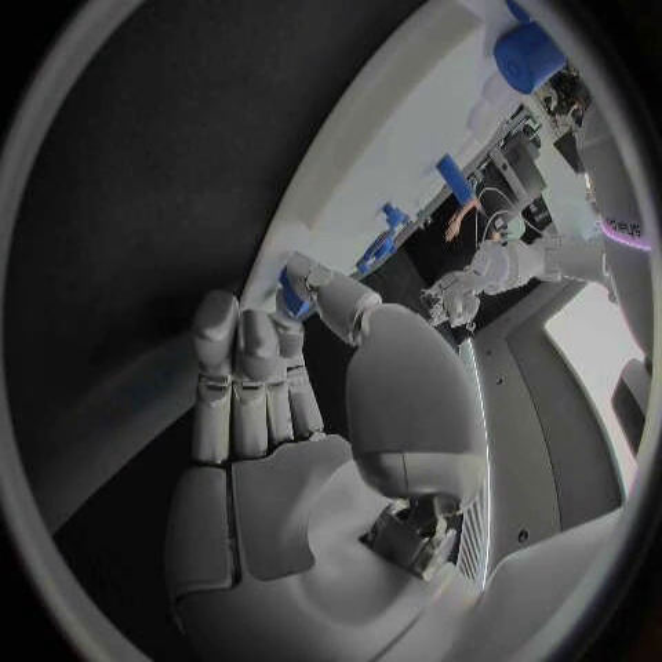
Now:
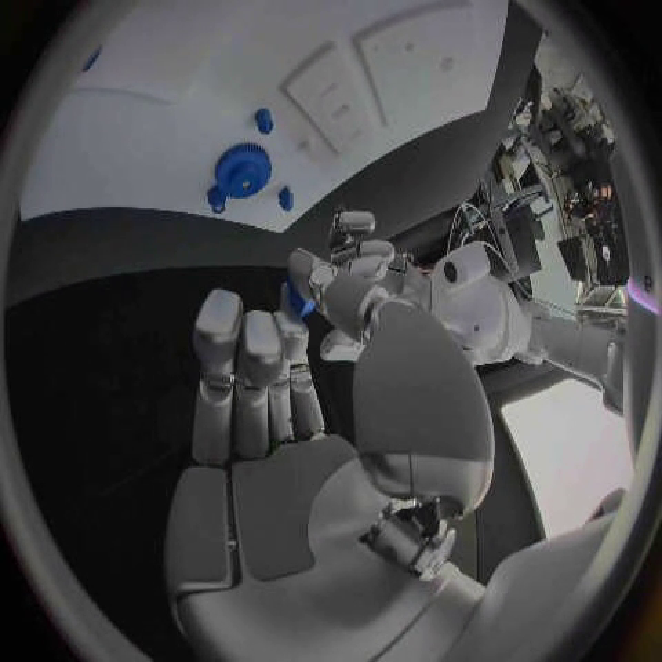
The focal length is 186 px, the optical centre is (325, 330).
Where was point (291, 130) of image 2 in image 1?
[406, 212]
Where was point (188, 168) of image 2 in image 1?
[356, 255]
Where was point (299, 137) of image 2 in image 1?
[407, 212]
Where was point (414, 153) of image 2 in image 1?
hidden
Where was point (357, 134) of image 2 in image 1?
[432, 195]
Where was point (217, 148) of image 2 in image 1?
[374, 238]
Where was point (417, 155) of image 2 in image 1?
hidden
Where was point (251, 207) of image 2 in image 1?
hidden
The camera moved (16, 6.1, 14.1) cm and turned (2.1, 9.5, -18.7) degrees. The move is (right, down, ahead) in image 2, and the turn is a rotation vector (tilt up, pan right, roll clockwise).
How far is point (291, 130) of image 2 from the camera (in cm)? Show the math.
Match in image 1: (406, 212)
Lens distortion: too large to triangulate
Estimated depth: about 14.4 cm
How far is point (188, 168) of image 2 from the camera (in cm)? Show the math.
Match in image 1: (356, 255)
Lens distortion: too large to triangulate
Estimated depth: about 12.6 cm
